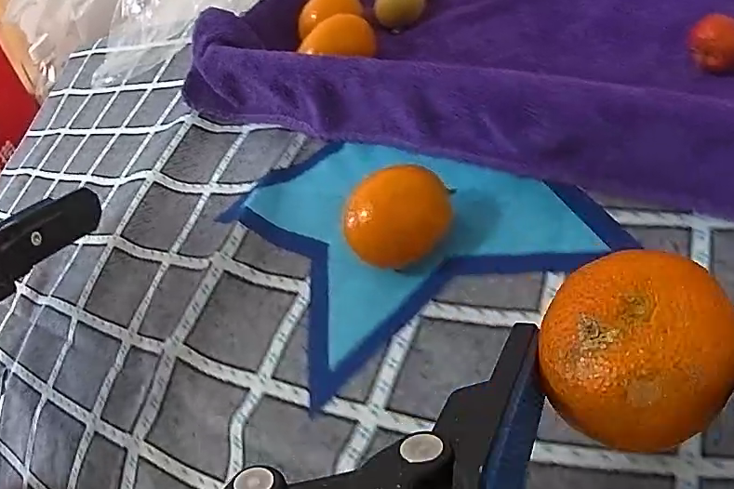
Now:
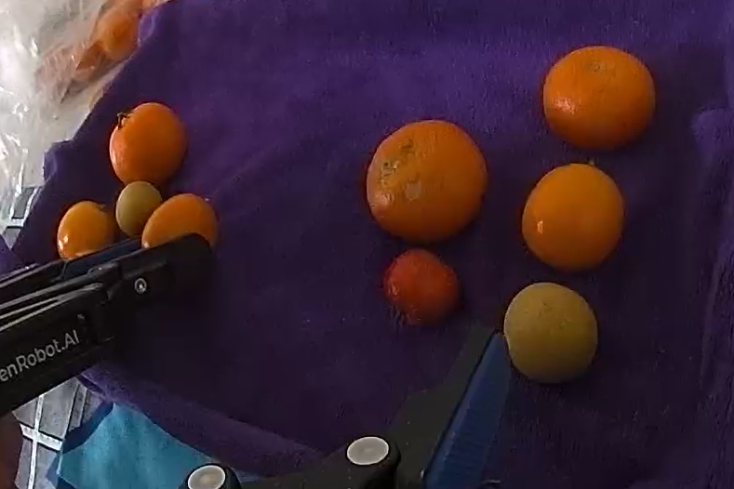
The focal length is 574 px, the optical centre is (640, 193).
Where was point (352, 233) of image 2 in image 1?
[636, 26]
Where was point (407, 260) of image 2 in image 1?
[714, 20]
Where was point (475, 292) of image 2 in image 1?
out of view
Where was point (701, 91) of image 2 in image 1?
out of view
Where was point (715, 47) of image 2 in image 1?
out of view
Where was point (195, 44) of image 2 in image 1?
out of view
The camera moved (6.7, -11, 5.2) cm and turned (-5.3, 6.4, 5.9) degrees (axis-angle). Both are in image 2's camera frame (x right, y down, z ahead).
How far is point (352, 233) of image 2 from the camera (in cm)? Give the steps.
Match in image 1: (636, 26)
Lens distortion: too large to triangulate
Depth by eye ~ 18.8 cm
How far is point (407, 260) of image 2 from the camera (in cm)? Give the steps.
Match in image 1: (714, 20)
Lens distortion: too large to triangulate
Depth by eye ~ 16.1 cm
